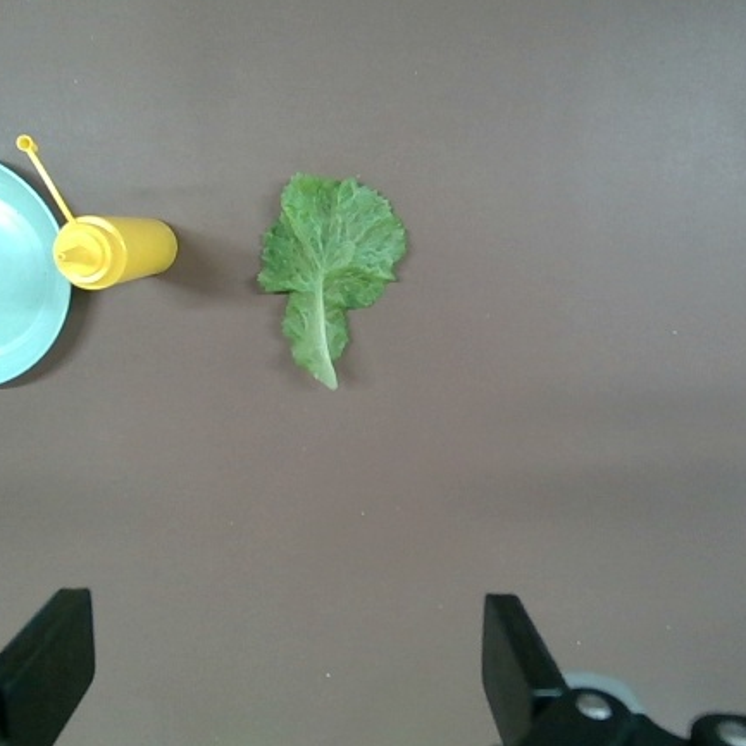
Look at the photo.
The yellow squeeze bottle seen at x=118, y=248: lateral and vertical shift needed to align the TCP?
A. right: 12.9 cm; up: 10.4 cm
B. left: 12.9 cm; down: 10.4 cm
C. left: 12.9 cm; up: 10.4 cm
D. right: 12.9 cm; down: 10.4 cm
C.
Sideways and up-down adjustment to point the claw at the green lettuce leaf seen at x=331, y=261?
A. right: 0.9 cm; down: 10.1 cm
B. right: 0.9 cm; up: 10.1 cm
B.
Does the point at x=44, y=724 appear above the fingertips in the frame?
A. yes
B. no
B.
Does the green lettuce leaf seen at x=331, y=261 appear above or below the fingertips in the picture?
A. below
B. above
B.
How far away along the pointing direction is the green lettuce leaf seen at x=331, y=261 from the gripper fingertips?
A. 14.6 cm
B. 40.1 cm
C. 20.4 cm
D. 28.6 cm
B.
